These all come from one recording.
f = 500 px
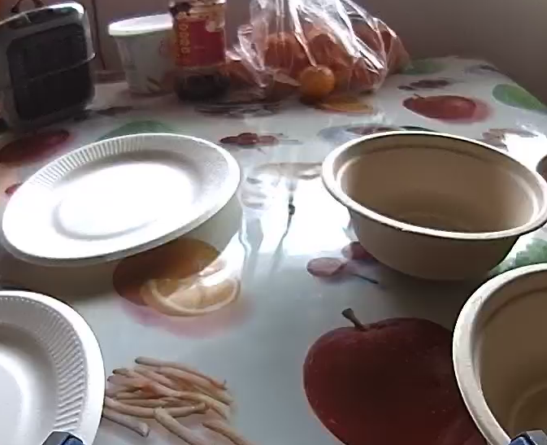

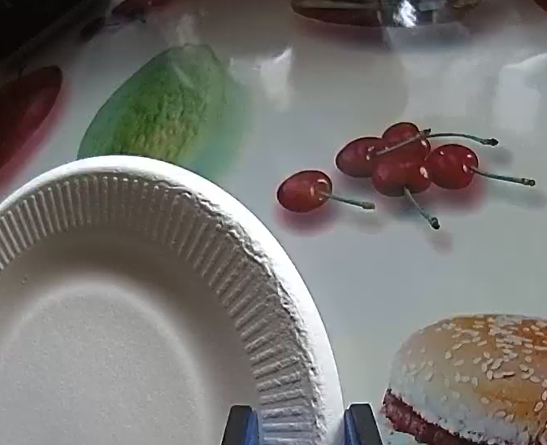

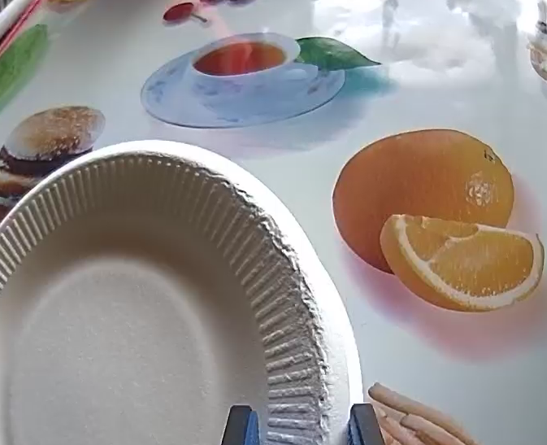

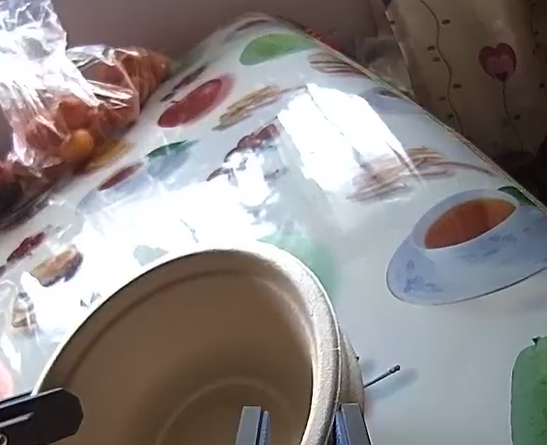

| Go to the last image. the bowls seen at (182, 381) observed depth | 0.194 meters. |
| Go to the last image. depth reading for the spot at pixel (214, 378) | 0.192 meters. |
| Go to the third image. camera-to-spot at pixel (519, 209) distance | 0.158 meters. |
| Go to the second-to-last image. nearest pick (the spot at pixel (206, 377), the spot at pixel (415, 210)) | The spot at pixel (206, 377). |
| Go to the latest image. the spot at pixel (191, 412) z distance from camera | 0.190 meters. |
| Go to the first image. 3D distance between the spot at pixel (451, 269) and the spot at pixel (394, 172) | 0.094 meters. |
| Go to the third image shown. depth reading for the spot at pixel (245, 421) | 0.107 meters. |
